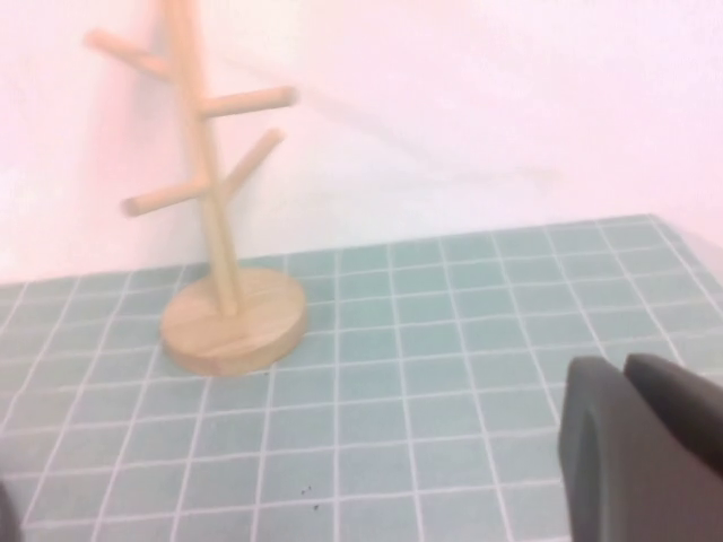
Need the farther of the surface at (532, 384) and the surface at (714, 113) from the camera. surface at (714, 113)
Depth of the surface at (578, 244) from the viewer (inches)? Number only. 23
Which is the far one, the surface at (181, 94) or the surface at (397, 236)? surface at (397, 236)
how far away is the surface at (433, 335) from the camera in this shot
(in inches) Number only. 20
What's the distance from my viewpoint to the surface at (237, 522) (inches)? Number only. 16
